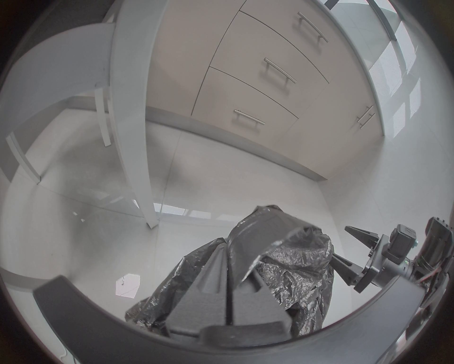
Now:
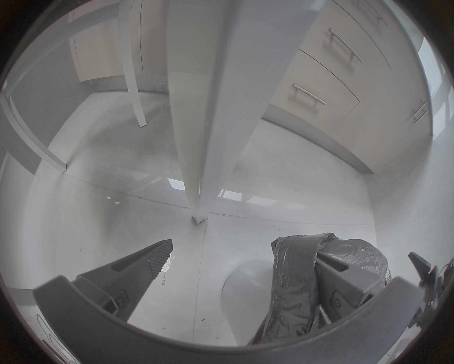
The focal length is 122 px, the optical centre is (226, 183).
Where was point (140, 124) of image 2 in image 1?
[105, 144]
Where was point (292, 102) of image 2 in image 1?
[236, 125]
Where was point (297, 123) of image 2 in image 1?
[245, 142]
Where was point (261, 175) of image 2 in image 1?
[208, 188]
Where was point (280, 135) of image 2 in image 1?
[229, 154]
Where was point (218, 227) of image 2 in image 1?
[168, 233]
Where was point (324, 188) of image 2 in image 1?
[272, 196]
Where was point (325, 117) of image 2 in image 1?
[267, 136]
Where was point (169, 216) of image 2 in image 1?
[127, 224]
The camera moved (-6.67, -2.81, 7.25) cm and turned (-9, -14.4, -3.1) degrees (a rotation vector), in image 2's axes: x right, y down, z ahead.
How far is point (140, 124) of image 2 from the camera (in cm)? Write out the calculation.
Match in image 1: (105, 144)
Lens distortion: too large to triangulate
Depth ≈ 33.9 cm
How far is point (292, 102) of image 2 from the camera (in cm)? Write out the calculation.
Match in image 1: (236, 125)
Lens distortion: too large to triangulate
Depth ≈ 38.5 cm
